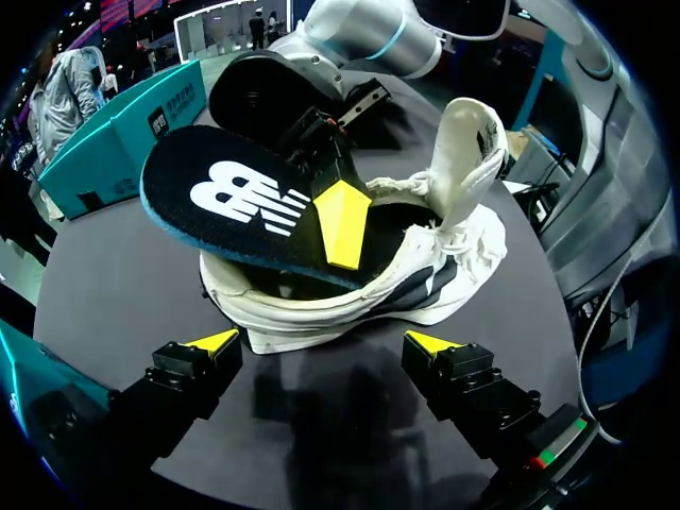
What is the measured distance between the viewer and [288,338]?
6.26 inches

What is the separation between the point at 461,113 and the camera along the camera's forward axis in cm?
9.8

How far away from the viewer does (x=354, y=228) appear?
0.370 feet

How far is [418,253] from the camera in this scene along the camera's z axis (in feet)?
0.365

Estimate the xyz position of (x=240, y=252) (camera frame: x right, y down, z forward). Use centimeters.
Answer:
(-3.1, -0.1, 7.3)

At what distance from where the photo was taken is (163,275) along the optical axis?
19.6 centimetres

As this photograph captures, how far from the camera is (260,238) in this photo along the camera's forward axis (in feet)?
0.271

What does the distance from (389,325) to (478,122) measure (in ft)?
0.567

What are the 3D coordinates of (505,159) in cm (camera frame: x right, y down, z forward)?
(7.7, -4.2, 7.2)

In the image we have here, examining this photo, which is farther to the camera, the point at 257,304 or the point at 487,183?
the point at 257,304

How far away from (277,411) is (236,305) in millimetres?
108

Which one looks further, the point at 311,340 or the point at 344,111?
the point at 311,340

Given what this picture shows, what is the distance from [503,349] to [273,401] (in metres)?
0.235

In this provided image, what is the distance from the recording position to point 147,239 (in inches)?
8.54

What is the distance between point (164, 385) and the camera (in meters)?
0.052

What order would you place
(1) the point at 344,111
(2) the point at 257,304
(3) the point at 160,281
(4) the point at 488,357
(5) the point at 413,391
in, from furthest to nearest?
(3) the point at 160,281, (5) the point at 413,391, (1) the point at 344,111, (2) the point at 257,304, (4) the point at 488,357

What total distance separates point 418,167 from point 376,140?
3.42 inches

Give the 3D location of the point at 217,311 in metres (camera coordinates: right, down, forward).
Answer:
(-0.107, 0.053, 0.185)

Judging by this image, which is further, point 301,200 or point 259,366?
point 259,366

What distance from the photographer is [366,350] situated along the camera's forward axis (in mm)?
178

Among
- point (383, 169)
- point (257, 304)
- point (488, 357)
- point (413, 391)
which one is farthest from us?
point (383, 169)

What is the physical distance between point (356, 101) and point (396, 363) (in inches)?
8.10

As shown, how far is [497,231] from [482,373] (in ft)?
0.591
